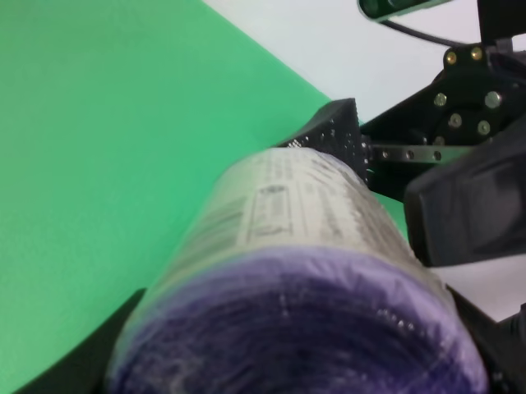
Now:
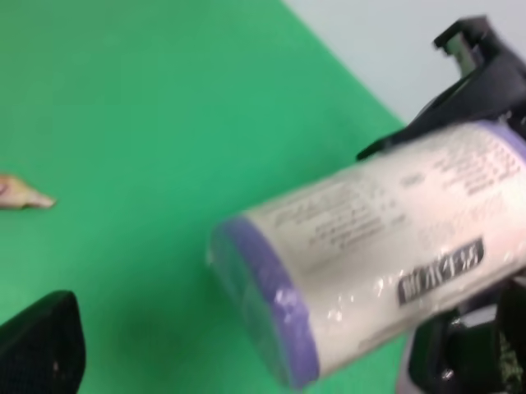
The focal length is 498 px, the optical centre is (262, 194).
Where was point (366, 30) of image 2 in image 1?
[318, 36]
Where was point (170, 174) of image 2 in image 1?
[130, 219]
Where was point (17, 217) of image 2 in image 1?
out of view
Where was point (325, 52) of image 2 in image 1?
[283, 65]
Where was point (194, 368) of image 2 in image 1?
out of view
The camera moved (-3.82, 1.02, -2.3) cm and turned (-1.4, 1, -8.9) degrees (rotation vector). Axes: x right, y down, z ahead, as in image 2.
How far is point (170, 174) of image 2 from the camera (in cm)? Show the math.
Match in image 1: (130, 219)
Lens distortion: small
With the camera's turn undone = (130, 219) rotated by (1.4, -1, 8.9) degrees = (119, 185)
Parallax in x = 119 - 170 = -51 px
Pixels from centre = 119 - 262 = -143 px
Depth = (focal length * move right - pixels from centre * move ahead) / parallax = (498 * (-3.82) - (-143) * (-2.3)) / (-51) = (-1902.36 - 328.9) / (-51) = -2231.26 / (-51) = 43.8 cm
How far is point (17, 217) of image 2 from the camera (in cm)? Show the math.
Match in image 1: out of view, so can't triangulate
Estimated depth ≈ 36.7 cm
